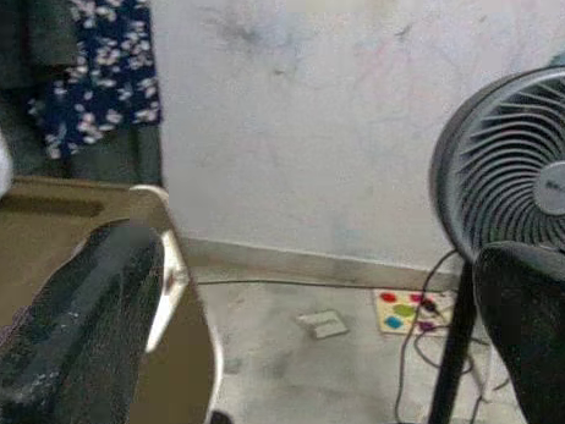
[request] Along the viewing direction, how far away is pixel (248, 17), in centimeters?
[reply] Pixel (248, 17) sits about 127.8 centimeters away.
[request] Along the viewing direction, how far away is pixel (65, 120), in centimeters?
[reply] Roughly 91.5 centimeters.
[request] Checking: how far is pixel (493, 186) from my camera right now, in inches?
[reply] Maybe 22.3 inches.
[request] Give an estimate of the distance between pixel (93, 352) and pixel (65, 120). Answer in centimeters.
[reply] Somewhere around 94.6 centimeters.
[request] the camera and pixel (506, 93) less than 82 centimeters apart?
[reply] yes
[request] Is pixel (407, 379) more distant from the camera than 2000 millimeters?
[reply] no
